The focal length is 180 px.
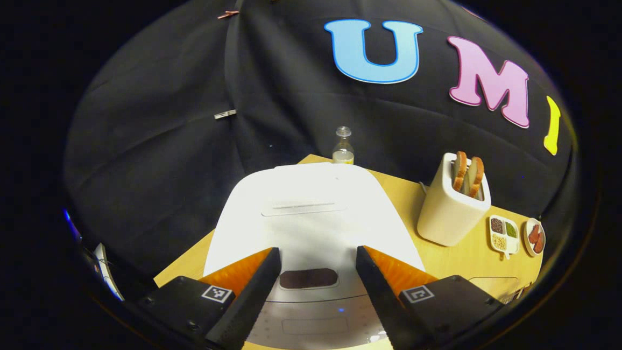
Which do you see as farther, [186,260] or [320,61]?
[320,61]

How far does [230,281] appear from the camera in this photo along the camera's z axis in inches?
3.29

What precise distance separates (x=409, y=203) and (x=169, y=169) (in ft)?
3.011

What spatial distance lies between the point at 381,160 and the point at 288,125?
40.2 centimetres

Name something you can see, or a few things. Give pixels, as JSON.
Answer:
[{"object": "white rice cooker", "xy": [316, 218]}]

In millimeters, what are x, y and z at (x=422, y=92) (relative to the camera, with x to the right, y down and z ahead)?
(316, -274, 365)

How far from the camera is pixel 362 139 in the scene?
1.804ft

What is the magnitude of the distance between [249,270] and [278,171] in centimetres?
20.7

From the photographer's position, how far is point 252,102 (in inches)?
26.66

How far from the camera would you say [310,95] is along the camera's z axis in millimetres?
551

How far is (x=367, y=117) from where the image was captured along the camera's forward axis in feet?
1.639

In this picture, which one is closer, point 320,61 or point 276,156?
point 320,61

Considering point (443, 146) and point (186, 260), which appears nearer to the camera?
point (186, 260)

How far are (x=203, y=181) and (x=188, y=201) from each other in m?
0.137

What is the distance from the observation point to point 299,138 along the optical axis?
69.3 cm

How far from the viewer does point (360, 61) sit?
15.86 inches

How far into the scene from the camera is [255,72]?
594 mm

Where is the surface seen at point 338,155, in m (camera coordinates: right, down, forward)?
(0.075, -0.059, 0.462)
